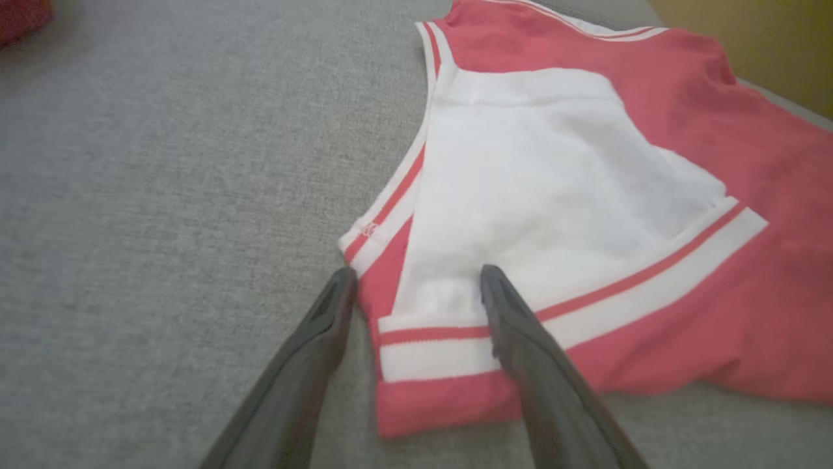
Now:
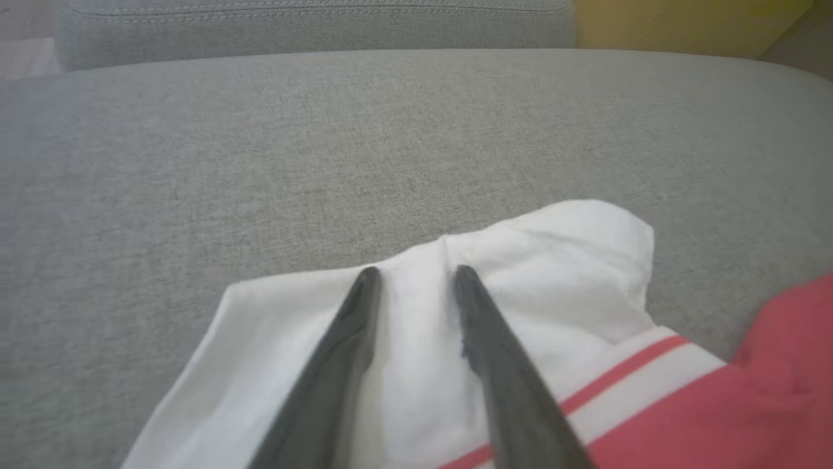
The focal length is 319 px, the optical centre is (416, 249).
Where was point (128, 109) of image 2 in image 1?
out of view
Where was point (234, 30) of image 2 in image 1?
out of view
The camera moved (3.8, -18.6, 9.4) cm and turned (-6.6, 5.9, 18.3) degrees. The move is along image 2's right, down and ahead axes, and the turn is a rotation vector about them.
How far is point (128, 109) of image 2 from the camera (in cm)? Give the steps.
In image 1: out of view, so can't triangulate
Depth by eye ≈ 13.4 cm
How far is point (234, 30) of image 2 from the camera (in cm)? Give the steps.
In image 1: out of view, so can't triangulate
Depth by eye ≈ 25.9 cm
